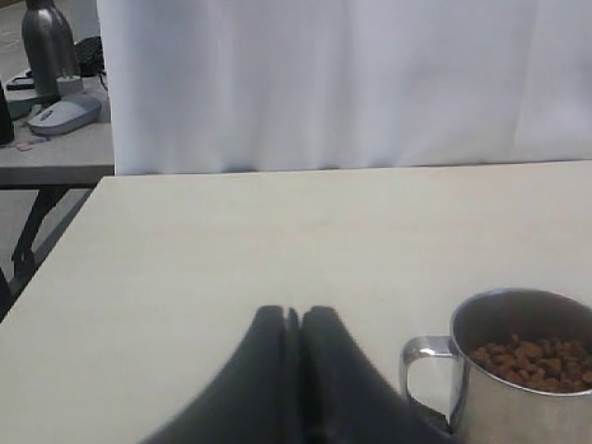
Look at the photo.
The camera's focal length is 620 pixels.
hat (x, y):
not in view
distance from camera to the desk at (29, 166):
721 mm
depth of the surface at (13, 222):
1534 mm
